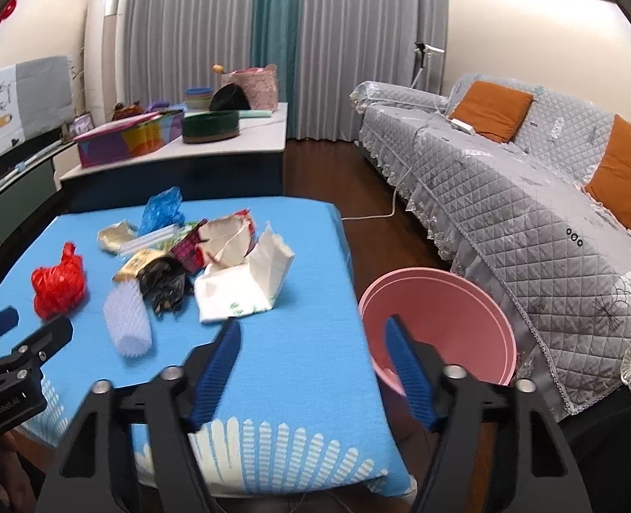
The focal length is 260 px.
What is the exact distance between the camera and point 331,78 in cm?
186.3

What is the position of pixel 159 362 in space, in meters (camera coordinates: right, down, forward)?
(-0.159, 0.109, 0.220)

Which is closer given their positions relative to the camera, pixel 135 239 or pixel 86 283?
pixel 86 283

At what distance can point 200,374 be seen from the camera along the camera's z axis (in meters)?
0.071

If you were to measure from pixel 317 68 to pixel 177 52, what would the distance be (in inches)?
48.95

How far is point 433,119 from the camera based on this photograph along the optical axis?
124.0cm

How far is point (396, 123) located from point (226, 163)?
97.6cm

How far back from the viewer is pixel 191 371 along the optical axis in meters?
0.072

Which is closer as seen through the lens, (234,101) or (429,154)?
(234,101)

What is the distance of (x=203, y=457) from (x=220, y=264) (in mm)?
238

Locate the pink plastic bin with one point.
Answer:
(437,318)

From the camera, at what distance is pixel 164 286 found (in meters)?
0.274

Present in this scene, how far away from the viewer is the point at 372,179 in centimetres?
152.7

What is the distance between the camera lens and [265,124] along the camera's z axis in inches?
27.43

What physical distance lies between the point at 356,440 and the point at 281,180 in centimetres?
45.7

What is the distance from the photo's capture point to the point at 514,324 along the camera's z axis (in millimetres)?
472

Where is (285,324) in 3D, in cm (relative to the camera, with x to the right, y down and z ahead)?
(-3.2, 7.3, 27.8)

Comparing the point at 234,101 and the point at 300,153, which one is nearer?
the point at 234,101
